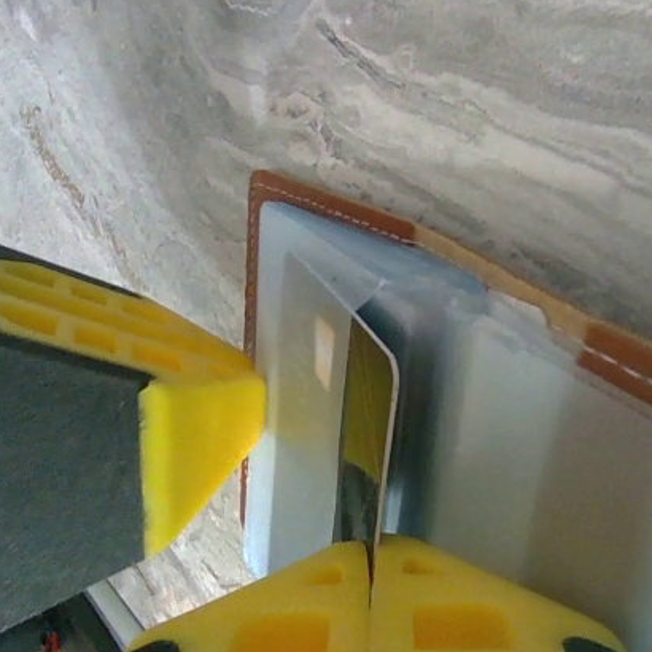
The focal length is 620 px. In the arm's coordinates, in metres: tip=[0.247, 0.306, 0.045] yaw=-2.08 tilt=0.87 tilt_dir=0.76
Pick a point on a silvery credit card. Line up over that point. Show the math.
Silvery credit card: pixel (329, 415)
Spot straight below the gripper: (443, 532)
Error right in the picture ≈ -0.026 m
Error up in the picture ≈ 0.014 m
Picture right, in the arm's axes = (cos(yaw), sin(yaw)) = (cos(-2.08), sin(-2.08)) = (-0.487, -0.873)
Picture up, in the arm's axes = (-sin(yaw), cos(yaw)) = (0.873, -0.487)
Move = error right · picture right + error up · picture up = -0.026 · (-0.487, -0.873) + 0.014 · (0.873, -0.487) = (0.025, 0.016) m
New position = tip + move = (0.247, 0.306) + (0.025, 0.016) = (0.272, 0.322) m
Distance to move = √(0.025² + 0.016²) = 0.030 m
Lined up already (within 0.02 m)? 0.030 ≥ 0.02, so no
